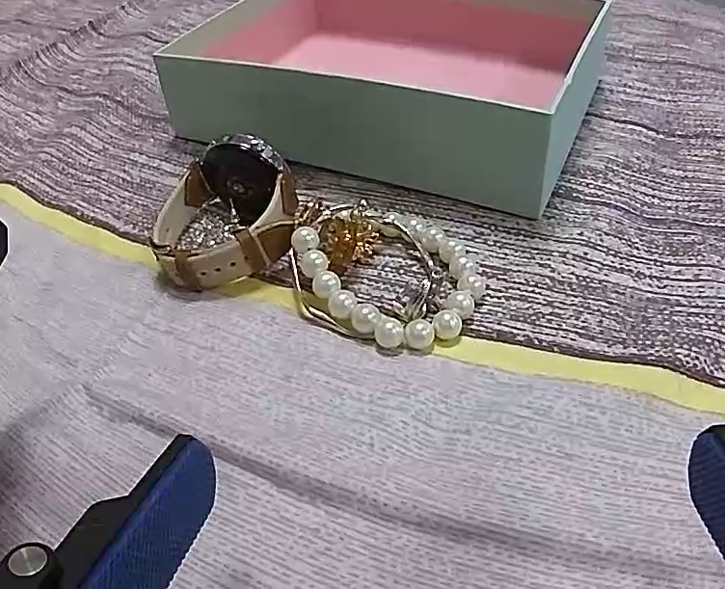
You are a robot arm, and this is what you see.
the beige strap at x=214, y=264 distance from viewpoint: 20.5 cm
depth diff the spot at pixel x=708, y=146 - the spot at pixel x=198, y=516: 14.8 cm
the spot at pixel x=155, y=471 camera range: 9.7 cm
